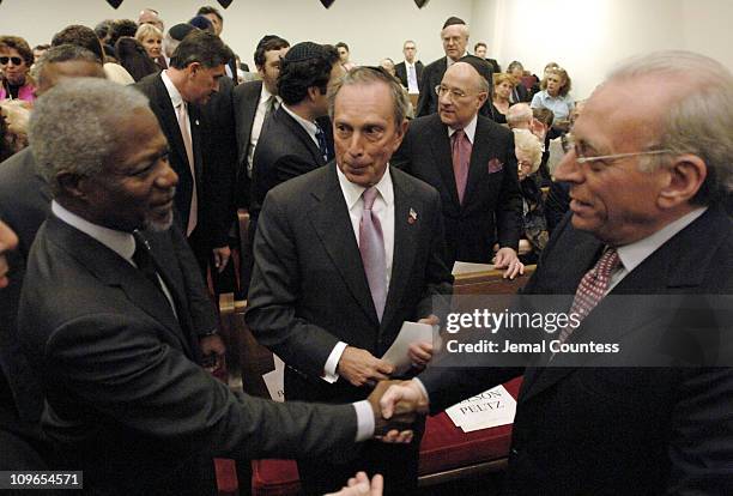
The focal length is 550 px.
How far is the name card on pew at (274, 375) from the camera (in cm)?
238.3
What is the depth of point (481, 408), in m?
2.428
